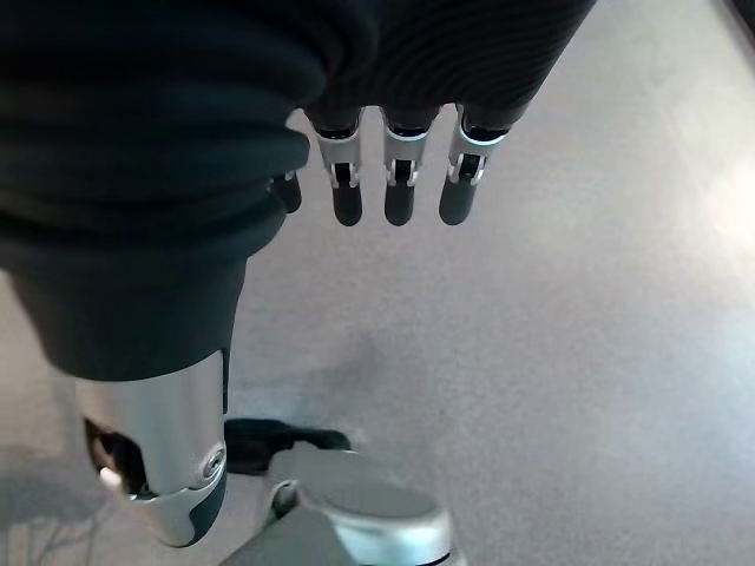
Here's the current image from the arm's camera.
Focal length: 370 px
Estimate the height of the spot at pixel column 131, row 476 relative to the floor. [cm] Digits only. 45.1
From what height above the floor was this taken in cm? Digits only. 56.9
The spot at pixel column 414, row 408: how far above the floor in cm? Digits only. 0.0
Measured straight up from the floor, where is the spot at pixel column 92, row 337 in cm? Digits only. 48.9
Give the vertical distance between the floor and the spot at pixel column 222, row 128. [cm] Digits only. 51.5
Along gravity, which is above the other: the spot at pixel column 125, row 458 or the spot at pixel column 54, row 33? spot at pixel column 54, row 33
